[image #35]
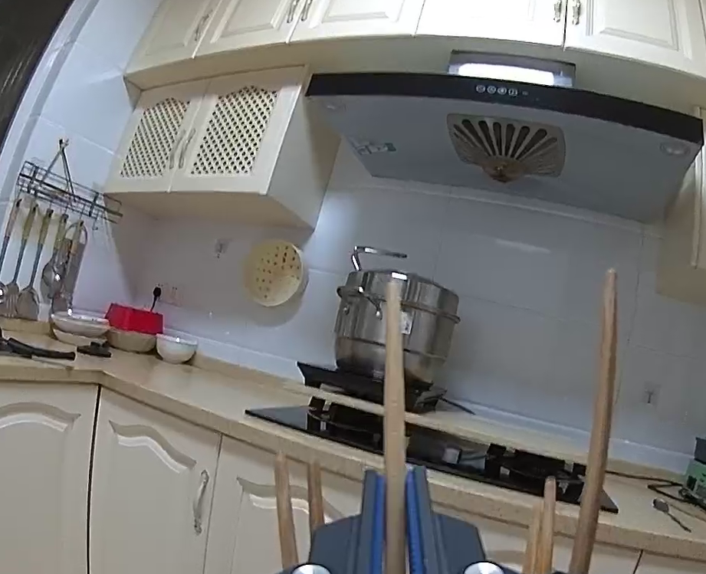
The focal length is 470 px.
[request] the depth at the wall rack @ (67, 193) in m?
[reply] 1.42 metres.
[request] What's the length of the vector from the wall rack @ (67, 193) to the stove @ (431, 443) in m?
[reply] 1.44 metres.
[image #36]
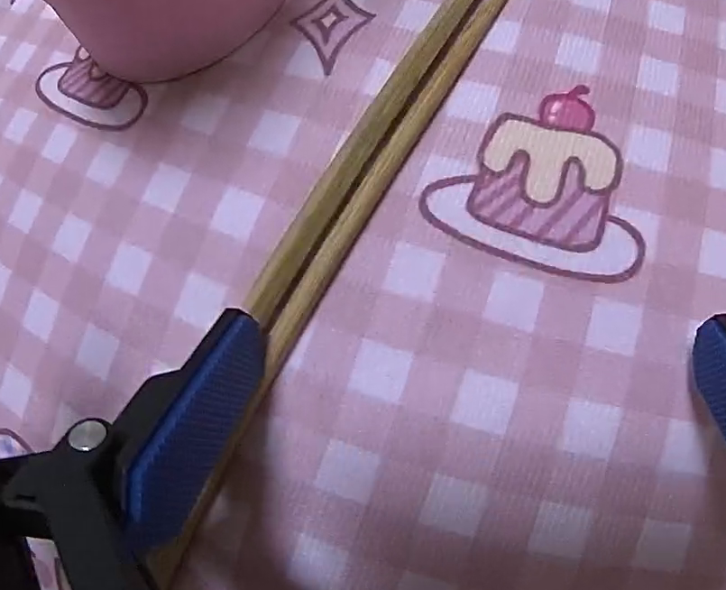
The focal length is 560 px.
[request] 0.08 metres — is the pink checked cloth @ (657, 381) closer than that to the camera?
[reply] No.
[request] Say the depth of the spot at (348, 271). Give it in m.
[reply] 0.13 metres.
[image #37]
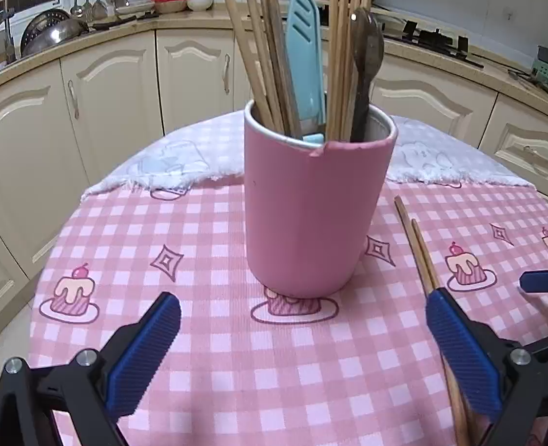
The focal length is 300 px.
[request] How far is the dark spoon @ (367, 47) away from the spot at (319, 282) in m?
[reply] 0.14 metres.
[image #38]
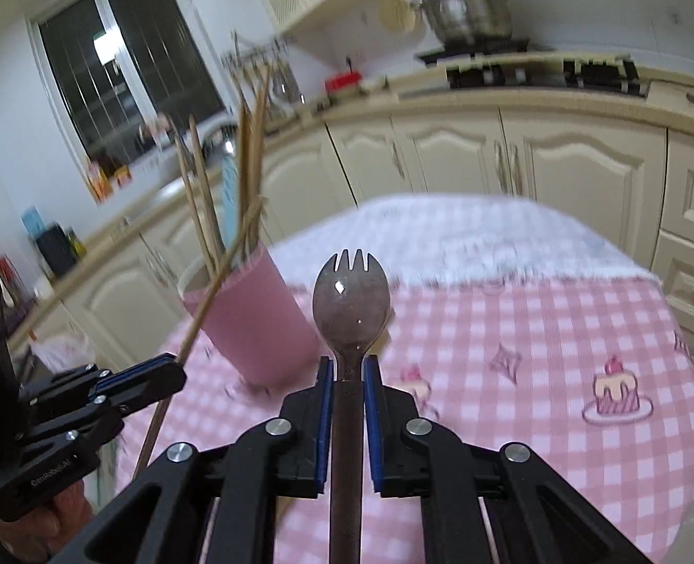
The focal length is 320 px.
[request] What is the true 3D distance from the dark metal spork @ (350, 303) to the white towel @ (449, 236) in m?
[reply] 0.25 metres.
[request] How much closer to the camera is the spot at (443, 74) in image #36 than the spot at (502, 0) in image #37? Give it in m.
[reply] 0.54 metres.
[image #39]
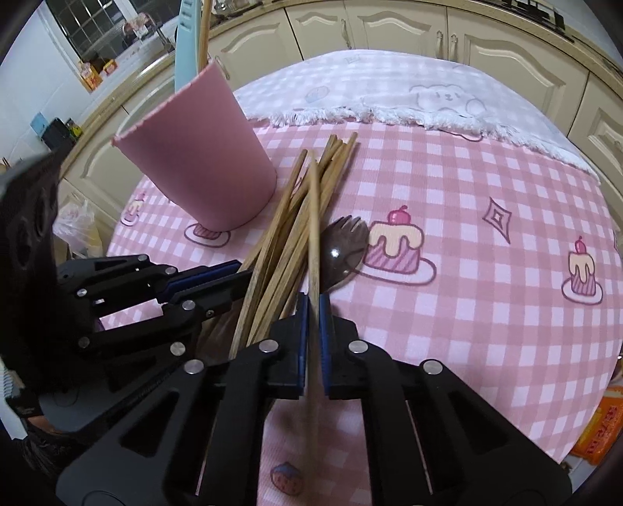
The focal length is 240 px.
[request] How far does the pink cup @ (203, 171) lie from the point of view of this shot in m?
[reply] 0.13 metres.
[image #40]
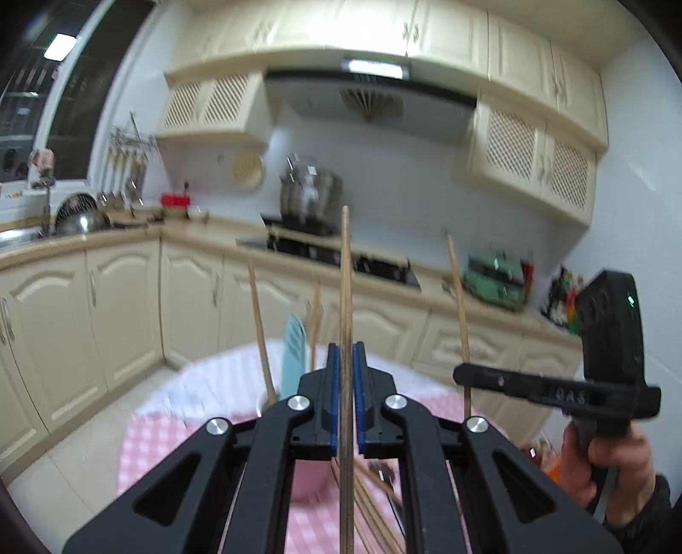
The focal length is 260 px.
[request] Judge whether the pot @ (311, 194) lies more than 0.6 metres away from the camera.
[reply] Yes.
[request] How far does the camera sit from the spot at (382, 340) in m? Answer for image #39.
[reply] 0.12 metres.
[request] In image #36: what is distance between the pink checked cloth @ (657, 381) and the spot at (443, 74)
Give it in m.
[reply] 0.10 metres.
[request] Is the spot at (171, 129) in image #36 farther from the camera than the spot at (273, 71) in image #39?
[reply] No.
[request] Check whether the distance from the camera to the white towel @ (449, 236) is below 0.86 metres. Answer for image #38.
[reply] Yes.
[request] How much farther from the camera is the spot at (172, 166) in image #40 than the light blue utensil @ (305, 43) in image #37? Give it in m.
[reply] 1.29 metres.
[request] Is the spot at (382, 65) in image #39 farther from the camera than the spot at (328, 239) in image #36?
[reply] Yes.
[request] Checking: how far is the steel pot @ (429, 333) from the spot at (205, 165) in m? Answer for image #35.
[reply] 0.87 metres.
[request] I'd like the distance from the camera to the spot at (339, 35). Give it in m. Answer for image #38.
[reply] 1.48 metres.
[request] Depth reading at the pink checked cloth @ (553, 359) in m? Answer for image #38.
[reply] 0.19 metres.
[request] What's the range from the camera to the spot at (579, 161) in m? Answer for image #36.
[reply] 0.13 metres.
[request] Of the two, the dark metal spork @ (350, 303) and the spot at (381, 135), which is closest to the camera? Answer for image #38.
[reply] The dark metal spork @ (350, 303).
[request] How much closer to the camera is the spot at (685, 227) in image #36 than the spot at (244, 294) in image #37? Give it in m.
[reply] 0.07 metres.
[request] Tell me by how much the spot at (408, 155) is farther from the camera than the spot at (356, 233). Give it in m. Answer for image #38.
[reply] 0.55 metres.
